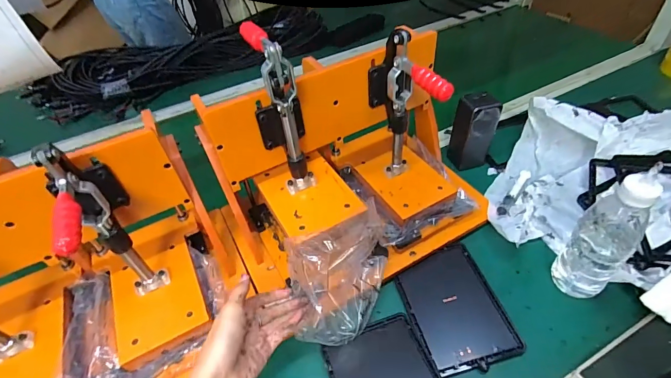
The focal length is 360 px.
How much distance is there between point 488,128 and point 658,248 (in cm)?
28.4

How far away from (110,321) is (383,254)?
0.358 metres

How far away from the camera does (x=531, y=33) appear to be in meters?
1.241

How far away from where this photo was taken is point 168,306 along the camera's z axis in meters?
0.445

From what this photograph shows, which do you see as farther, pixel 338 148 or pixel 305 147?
pixel 338 148

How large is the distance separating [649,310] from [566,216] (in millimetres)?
147

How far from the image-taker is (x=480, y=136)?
2.044ft

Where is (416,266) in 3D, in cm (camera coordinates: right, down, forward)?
(11.6, 11.1, 51.6)

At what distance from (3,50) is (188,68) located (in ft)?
2.175

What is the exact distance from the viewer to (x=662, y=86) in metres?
0.803

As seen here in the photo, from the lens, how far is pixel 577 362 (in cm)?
41.7

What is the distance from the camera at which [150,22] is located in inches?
52.92

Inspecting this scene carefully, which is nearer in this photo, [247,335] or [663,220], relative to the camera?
[247,335]

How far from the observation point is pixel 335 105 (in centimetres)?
47.6

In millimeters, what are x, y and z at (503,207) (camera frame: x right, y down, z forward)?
(260, 28, 554)

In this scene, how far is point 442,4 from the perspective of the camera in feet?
4.166

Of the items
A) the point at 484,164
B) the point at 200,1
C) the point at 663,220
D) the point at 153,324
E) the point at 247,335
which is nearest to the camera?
the point at 247,335

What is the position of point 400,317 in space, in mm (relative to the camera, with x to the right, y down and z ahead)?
(84, 164, 460)

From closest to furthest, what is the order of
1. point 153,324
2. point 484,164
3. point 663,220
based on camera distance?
point 153,324 → point 663,220 → point 484,164

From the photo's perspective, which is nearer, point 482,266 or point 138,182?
point 138,182

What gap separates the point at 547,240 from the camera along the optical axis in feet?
1.745

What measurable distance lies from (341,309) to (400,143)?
250mm

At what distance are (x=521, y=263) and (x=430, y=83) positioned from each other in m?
0.298
